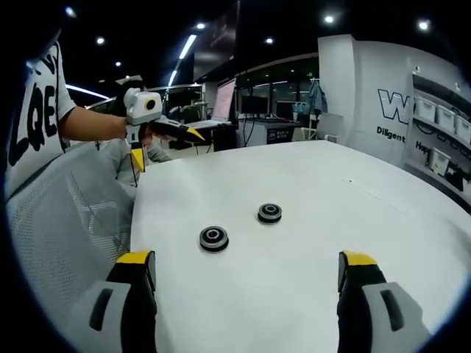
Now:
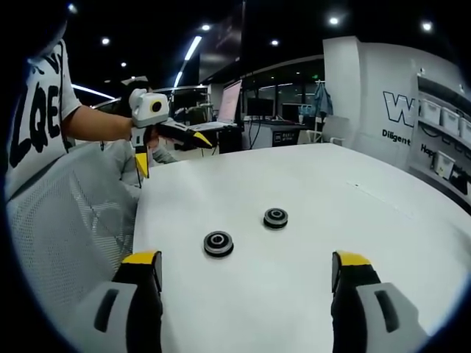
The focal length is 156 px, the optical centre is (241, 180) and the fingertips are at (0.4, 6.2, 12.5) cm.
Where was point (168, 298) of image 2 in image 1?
[163, 297]
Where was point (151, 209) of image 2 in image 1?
[146, 208]
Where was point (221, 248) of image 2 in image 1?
[216, 243]
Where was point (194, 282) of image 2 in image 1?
[190, 277]
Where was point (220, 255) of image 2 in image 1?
[216, 250]
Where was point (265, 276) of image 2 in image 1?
[260, 270]
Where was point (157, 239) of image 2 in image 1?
[151, 237]
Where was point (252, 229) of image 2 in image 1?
[247, 224]
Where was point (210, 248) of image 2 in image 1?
[206, 243]
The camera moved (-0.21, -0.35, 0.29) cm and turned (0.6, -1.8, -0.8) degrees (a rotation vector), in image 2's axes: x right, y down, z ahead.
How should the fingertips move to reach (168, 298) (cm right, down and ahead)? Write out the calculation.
Match in image 1: (163, 297)
Lens distortion: too large to triangulate
Depth ≈ 13.2 cm
Right of the camera ≈ -8.7 cm
Down from the camera ≈ 14.2 cm
Offset = (right, down, depth) - fingertips = (-8.7, 14.2, 13.2) - (0.4, 6.2, 12.5) = (-9.1, 8.0, 0.7) cm
Between the fingers? no
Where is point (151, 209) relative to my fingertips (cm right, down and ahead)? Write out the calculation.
Match in image 1: (146, 208)
Lens distortion: too large to triangulate
Depth ≈ 29.8 cm
Right of the camera ≈ -19.9 cm
Down from the camera ≈ 6.4 cm
Offset = (right, down, depth) - fingertips = (-19.9, 6.4, 29.8) - (0.4, 6.2, 12.5) = (-20.3, 0.2, 17.3) cm
Between the fingers? no
